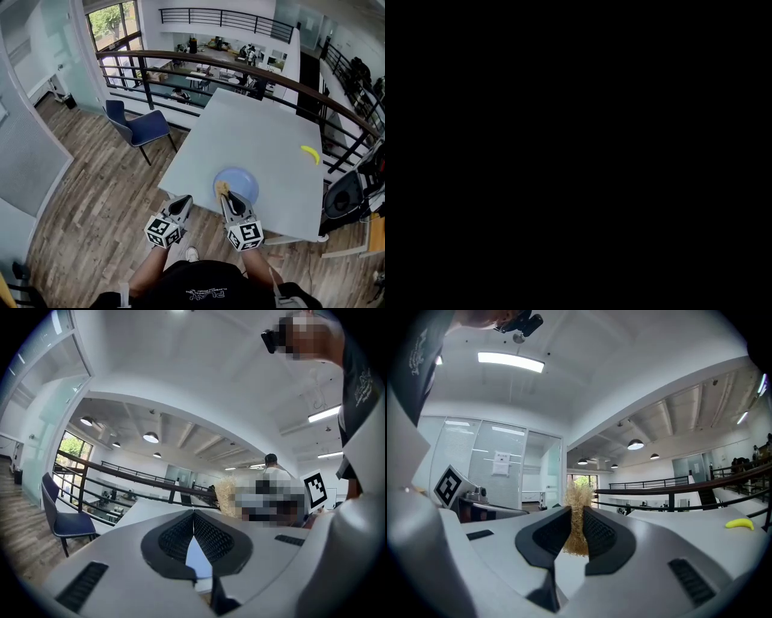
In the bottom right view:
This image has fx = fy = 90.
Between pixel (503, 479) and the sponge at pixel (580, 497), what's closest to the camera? Looking at pixel (503, 479) and the sponge at pixel (580, 497), the camera sits closer to the sponge at pixel (580, 497).
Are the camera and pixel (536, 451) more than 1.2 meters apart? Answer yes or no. Yes.
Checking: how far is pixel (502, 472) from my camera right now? The camera's distance to pixel (502, 472) comes out to 1.60 meters.
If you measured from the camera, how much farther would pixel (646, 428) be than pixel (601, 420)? Relative to pixel (601, 420), pixel (646, 428) is further back by 2.47 meters.
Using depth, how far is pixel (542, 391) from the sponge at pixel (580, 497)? Straight-line distance, pixel (542, 391) to the sponge at pixel (580, 497): 3.30 meters.
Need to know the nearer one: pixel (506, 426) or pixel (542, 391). For pixel (506, 426) versus pixel (542, 391), closer to the camera is pixel (506, 426).
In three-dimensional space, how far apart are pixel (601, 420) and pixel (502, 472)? The distance from pixel (601, 420) to pixel (502, 472) is 2.32 meters.
